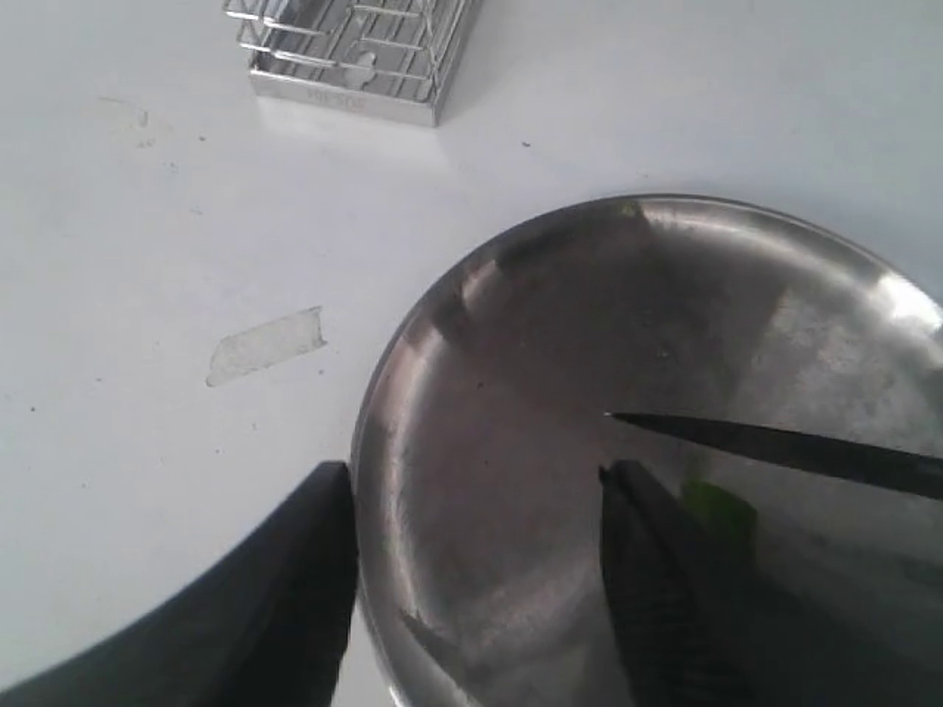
what sideways move puts the gripper in line with the knife near (781, 447) (millimeters)? Tell me briefly.

118 mm right, approximately.

Depth to the knife near (781, 447), please. In millimeters, please. Tell me briefly.

About 280 mm from the camera.

Is the plate near (516, 370) leftward or rightward of the gripper? Tell me briefly.

Right!

Ignoring left-right and up-down, how far ahead of the fingers along the approach axis is the vegetable near (721, 510) (millimeters)? Tell me briefly.

The vegetable near (721, 510): 117 mm.

Sideways distance, fingertips to the vegetable near (721, 510) (millimeters)? Tell me briefly.

About 87 mm right.

Please report the distance between the lens and the plate near (516, 370). In millimeters, please. Tell me briefly.

Its depth is about 295 mm.

